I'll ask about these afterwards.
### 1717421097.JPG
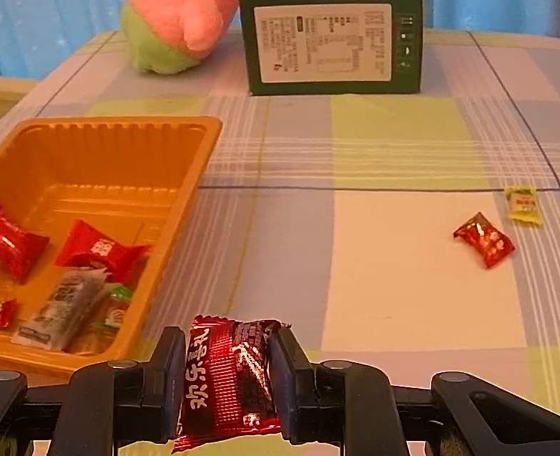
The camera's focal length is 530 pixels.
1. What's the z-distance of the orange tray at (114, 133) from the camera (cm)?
48.1
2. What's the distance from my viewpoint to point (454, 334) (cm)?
35.8
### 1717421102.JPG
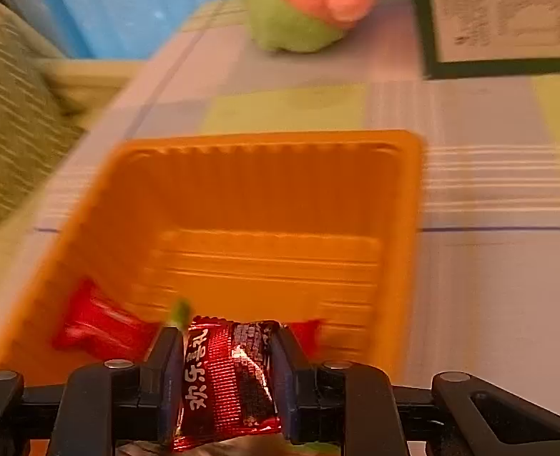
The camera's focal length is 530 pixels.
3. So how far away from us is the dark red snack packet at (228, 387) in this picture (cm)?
13.0
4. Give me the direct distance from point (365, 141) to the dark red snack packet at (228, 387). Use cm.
21.1
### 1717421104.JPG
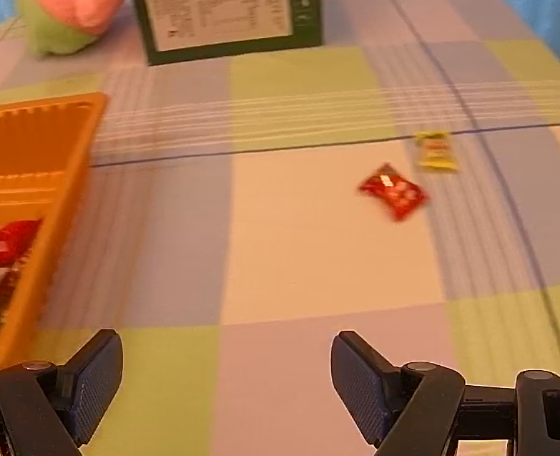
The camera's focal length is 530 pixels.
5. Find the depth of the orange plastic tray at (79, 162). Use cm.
36.8
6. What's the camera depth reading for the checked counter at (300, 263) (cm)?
37.3
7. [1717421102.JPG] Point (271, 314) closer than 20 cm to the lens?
No.
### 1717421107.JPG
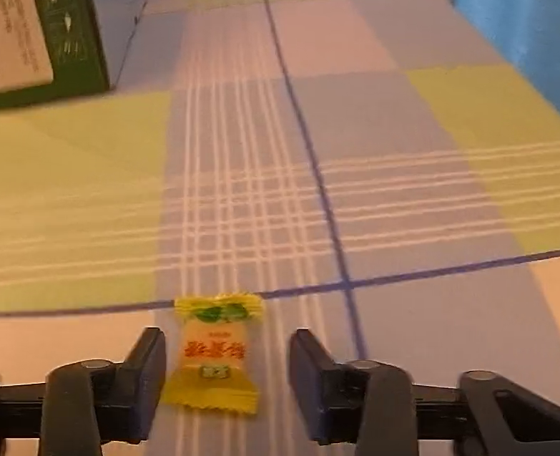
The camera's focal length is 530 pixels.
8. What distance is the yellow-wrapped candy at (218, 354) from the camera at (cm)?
17.3
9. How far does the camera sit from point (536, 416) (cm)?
7.7
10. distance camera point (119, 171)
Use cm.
26.4
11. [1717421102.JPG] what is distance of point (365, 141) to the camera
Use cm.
31.0
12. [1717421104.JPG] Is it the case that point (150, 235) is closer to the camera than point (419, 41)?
Yes.
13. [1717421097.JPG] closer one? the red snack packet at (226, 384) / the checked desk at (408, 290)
red snack packet
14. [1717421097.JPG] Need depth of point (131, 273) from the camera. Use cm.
40.6
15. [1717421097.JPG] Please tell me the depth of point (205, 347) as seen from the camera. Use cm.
13.5
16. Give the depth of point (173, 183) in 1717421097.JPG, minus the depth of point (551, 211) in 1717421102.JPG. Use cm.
17.6
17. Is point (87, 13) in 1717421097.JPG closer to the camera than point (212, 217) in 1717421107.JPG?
No.
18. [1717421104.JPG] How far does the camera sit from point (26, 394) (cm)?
8.0
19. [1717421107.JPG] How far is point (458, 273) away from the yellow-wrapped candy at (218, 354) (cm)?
9.8
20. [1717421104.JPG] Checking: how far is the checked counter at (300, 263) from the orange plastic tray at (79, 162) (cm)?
17.5
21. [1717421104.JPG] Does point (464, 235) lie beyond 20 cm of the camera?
Yes.
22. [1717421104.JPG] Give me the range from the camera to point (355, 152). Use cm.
44.9
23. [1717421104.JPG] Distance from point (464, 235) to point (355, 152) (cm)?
12.3
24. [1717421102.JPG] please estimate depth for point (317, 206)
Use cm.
34.3
